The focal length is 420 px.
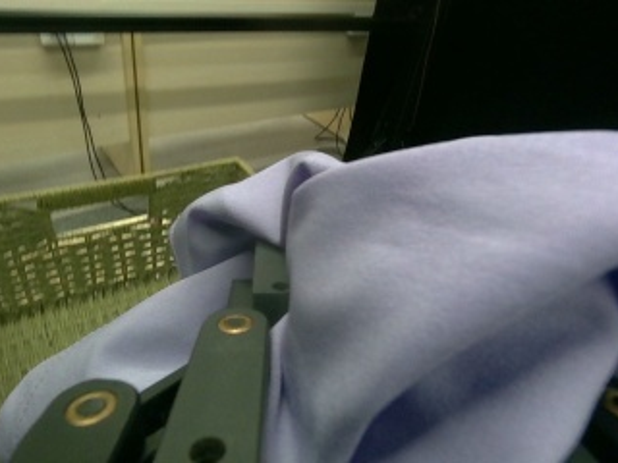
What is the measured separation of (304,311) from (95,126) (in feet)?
4.789

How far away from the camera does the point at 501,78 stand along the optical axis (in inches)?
59.71

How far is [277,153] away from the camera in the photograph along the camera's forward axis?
194.2 centimetres

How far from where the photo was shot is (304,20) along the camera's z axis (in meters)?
1.184

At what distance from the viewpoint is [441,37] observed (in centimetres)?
149.7

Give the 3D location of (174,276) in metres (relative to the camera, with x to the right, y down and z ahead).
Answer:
(-0.132, 0.045, 0.402)

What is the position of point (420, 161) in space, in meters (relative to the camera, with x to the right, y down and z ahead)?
(0.019, -0.012, 0.074)

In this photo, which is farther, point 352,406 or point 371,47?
point 371,47

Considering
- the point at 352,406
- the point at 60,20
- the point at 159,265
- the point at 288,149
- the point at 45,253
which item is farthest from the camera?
the point at 288,149

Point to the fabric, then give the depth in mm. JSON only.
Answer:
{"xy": [462, 290], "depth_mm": 62}

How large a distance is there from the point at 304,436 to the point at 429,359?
2.4cm

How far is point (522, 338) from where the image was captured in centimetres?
6.4

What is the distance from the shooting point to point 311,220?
3.31 inches

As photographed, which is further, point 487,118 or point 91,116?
point 487,118

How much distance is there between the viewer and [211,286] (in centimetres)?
10.7

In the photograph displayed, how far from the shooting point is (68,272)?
0.347 m

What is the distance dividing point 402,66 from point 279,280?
5.304 ft
